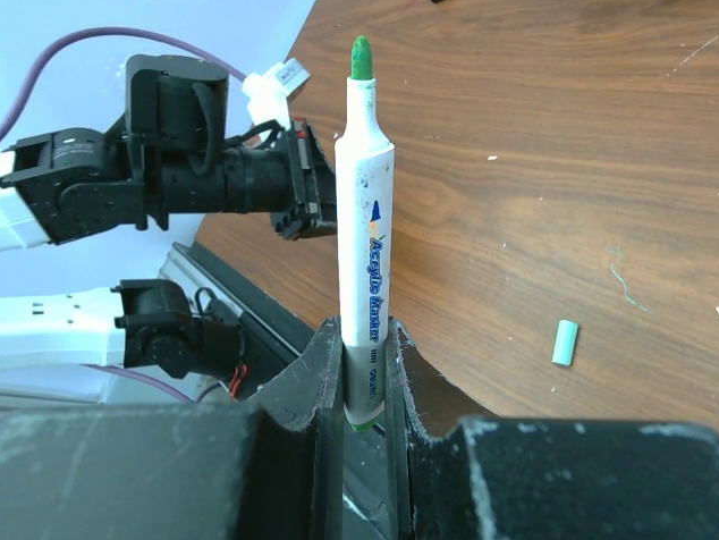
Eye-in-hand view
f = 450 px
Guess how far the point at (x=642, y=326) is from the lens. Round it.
About 28 cm.
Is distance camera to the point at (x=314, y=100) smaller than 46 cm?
No.
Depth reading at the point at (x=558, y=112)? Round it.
About 37 cm.
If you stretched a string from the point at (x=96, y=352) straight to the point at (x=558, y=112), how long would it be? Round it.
About 46 cm.
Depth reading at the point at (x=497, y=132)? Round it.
About 41 cm.
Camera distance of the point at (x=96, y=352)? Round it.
About 41 cm.
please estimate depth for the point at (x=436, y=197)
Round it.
About 43 cm.
